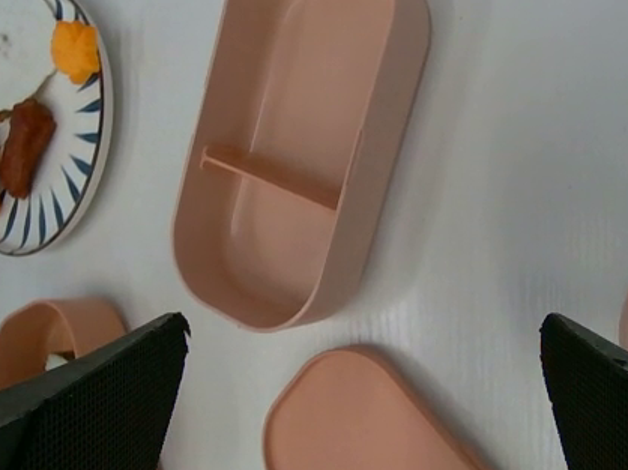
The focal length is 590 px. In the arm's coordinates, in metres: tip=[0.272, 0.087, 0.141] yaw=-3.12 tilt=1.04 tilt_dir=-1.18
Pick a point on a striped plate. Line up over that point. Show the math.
Striped plate: at (29, 225)
Where the gripper would land: (515, 304)
Gap right in the image ≈ -0.371 m
Gap up in the image ≈ 0.048 m
Image right, in the arm's axes = (cos(yaw), sin(yaw)) = (cos(-3.12), sin(-3.12)) = (-1.000, -0.022)
Image up, in the arm's axes = (-sin(yaw), cos(yaw)) = (0.022, -1.000)
Move = gap right × image right + gap up × image up = -0.371 × (-1.000, -0.022) + 0.048 × (0.022, -1.000) = (0.372, -0.040) m
Target = tip + move = (0.272, 0.087) + (0.372, -0.040) = (0.644, 0.047) m
Distance to move = √(0.372² + (-0.040)²) = 0.374 m
Lined up before moving (within 0.02 m)? 0.374 ≥ 0.02, so no
